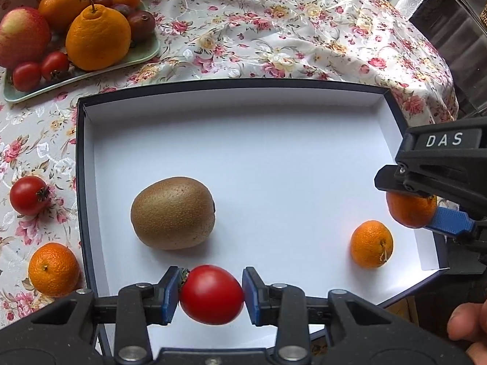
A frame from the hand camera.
Q: Which way would a fan aimed from the apple at the kiwi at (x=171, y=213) push the air, left or right as seen by the camera?
A: Right.
Q: Starting at the apple in the picture, which horizontal direction leads toward the kiwi, right or left?
A: Right.
Q: Suppose the image is a map with north at the top. Is the tomato at (x=210, y=297) north of the apple?
A: No.
